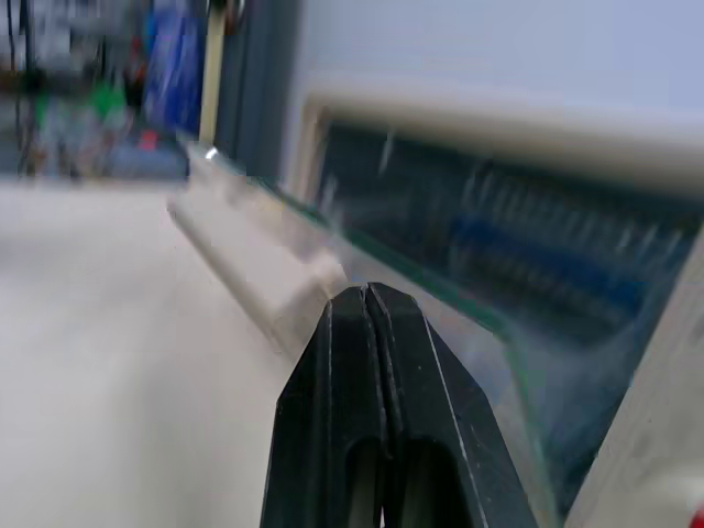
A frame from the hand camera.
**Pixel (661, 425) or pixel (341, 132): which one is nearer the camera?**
Pixel (661, 425).

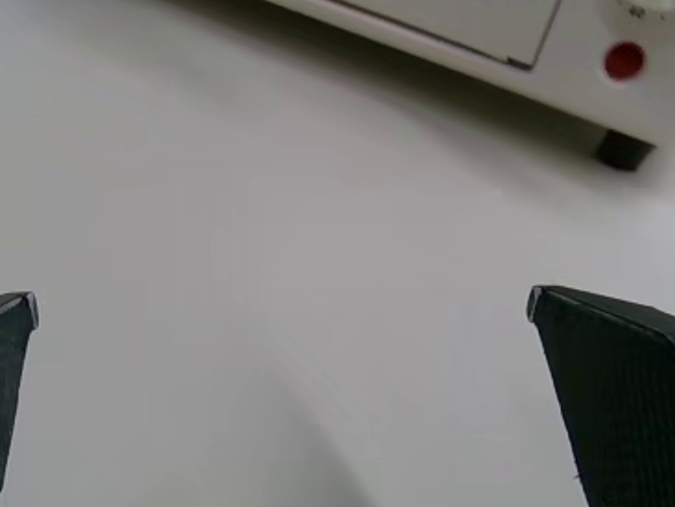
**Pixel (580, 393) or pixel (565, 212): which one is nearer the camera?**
Pixel (580, 393).

